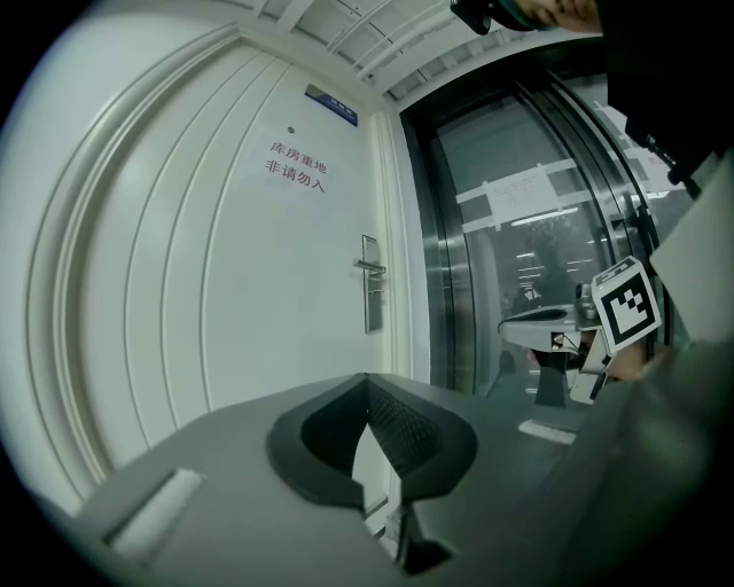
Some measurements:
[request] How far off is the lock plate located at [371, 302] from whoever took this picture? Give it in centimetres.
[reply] 56.4
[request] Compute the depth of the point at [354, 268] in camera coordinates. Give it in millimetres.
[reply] 543
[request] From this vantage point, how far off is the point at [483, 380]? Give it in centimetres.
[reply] 67.4
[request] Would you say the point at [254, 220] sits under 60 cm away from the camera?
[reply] Yes
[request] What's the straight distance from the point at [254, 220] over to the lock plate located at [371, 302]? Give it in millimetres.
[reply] 406
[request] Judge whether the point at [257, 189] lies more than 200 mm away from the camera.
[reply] Yes
